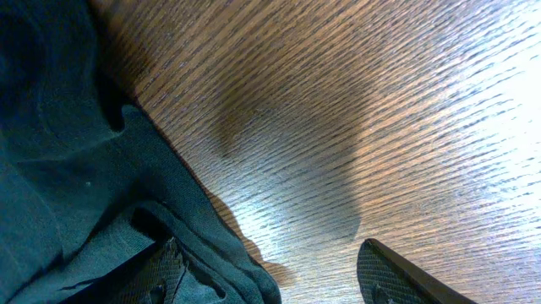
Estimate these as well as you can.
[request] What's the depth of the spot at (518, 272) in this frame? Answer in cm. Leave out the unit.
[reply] 9.2
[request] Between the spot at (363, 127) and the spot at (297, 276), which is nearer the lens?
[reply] spot at (363, 127)
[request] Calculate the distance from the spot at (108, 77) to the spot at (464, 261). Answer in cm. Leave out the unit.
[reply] 14.0
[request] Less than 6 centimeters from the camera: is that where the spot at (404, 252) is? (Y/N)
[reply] N
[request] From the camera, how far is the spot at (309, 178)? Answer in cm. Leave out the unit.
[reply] 9.5
